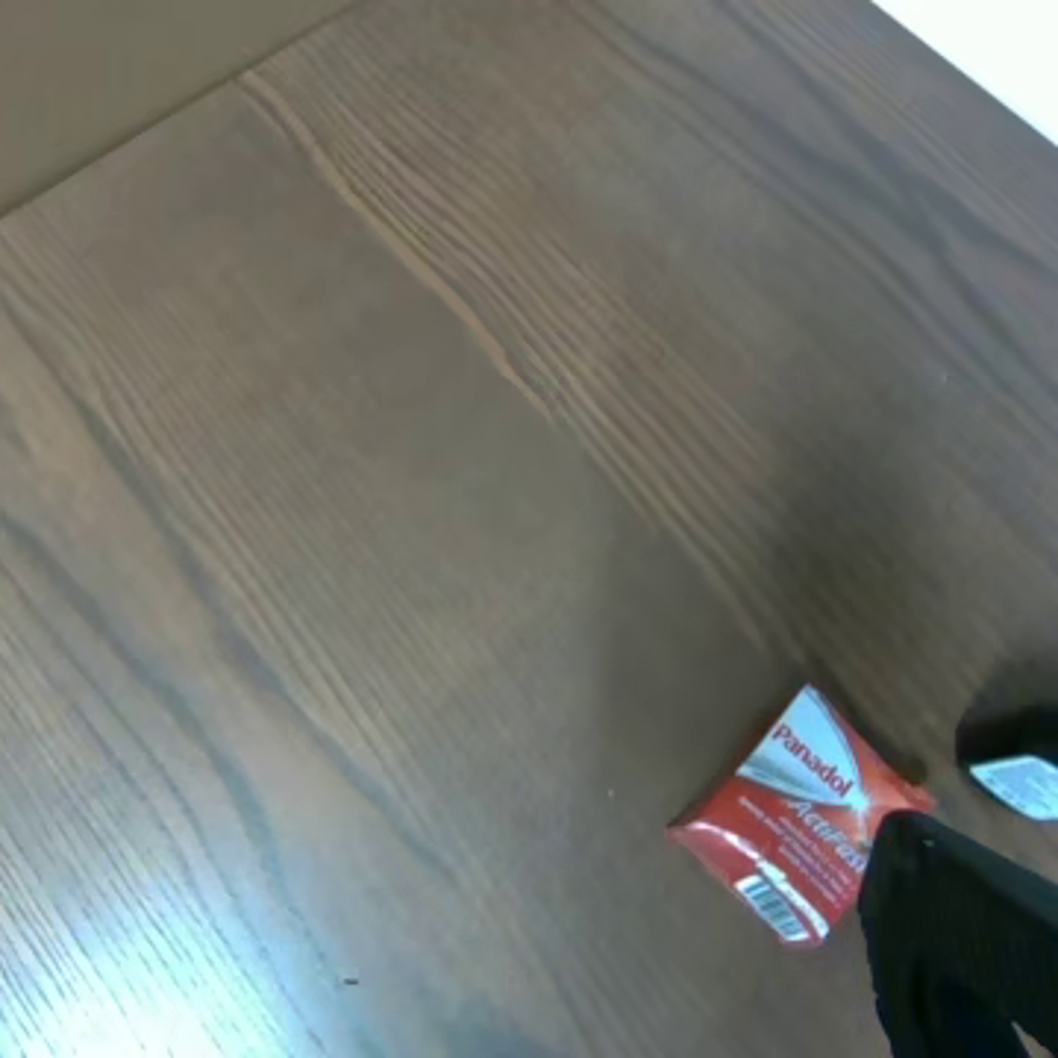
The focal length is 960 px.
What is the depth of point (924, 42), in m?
0.582
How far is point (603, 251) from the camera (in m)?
0.534
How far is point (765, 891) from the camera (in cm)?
39.8
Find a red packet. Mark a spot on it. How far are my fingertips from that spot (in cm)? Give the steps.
Where the fingertips would meet: pixel (379, 868), depth ≈ 9.5 cm
Red packet: pixel (783, 827), depth ≈ 39.5 cm
Forward = object depth - fingertip depth = 39.5 - 9.5 = 30.0 cm
Right of the fingertips ≈ 16.5 cm
Down from the fingertips ≈ 9.0 cm
Total distance = sqrt(forward^2 + right^2 + down^2) = sqrt(30.0^2 + 16.5^2 + 9.0^2) = 35.4 cm
